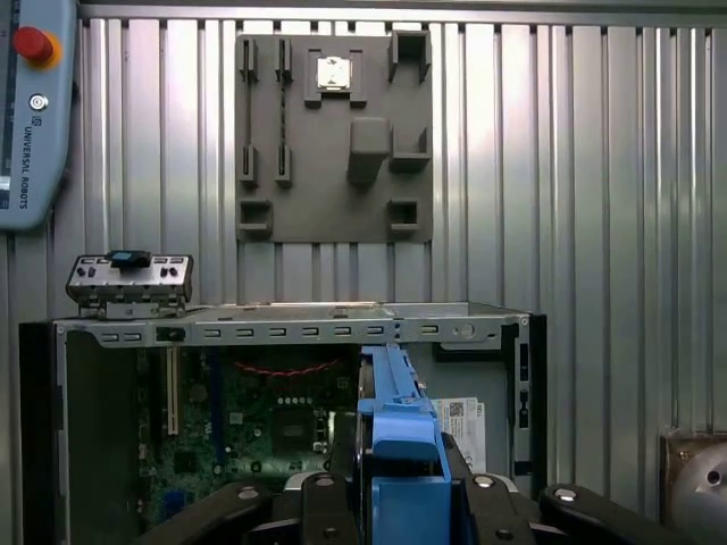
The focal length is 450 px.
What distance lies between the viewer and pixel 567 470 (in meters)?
0.486

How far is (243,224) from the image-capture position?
430 millimetres

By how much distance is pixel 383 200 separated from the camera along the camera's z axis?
1.546 ft

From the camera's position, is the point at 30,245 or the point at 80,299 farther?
the point at 30,245

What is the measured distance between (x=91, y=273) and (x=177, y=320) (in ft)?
0.292

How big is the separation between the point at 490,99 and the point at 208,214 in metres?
0.324

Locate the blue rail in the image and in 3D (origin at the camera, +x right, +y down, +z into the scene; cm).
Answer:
(398, 444), at (0.9, 4.5, 12.1)

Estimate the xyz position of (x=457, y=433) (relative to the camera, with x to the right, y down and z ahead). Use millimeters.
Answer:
(68, 112, 324)

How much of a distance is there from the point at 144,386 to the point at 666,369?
0.555m

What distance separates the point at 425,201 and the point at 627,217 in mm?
223

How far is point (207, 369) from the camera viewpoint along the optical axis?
1.490 ft

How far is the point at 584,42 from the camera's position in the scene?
0.485 meters

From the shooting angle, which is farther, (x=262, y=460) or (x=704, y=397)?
(x=704, y=397)

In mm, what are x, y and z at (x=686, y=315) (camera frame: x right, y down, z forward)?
(355, 40, 488)

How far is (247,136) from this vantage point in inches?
18.02

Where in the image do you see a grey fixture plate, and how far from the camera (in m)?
(332, 136), 0.467 m

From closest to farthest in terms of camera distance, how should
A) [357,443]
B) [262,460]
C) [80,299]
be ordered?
[357,443] → [80,299] → [262,460]

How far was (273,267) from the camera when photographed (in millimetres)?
471

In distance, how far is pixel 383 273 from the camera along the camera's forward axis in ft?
1.560

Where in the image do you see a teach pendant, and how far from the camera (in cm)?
(34, 114), 42.8 cm
